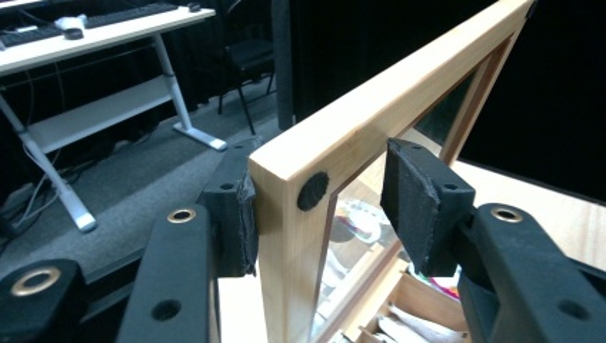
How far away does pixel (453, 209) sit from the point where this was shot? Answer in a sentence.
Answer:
Its depth is about 0.08 meters.
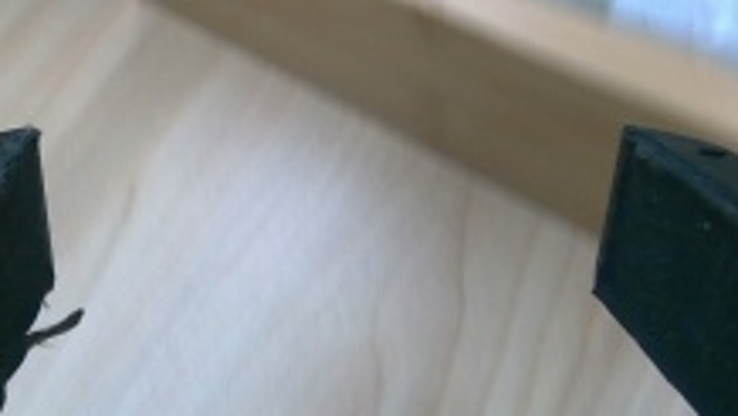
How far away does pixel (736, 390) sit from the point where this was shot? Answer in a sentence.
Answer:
Its depth is about 0.07 meters.
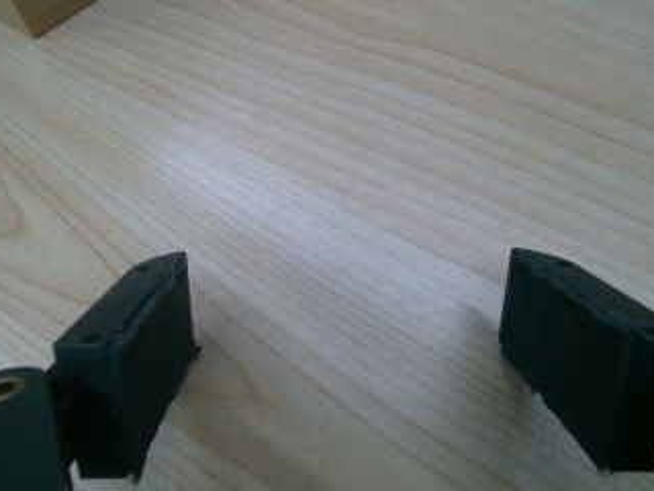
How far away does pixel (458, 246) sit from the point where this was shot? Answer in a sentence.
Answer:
Its depth is about 0.12 meters.
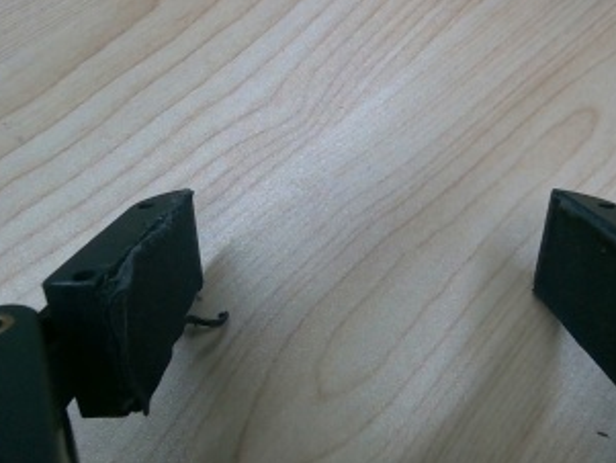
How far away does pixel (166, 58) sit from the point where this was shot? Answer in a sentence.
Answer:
Its depth is about 0.13 meters.
